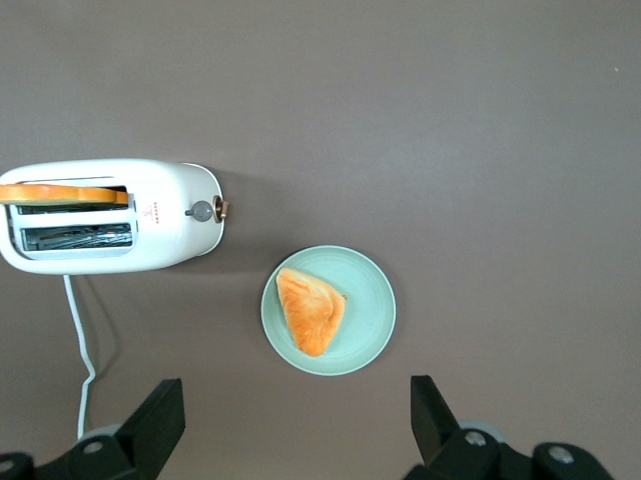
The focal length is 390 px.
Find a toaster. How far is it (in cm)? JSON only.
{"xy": [170, 222], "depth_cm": 42.2}
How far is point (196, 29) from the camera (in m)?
0.55
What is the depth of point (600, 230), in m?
0.57
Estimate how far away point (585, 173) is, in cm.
55.8
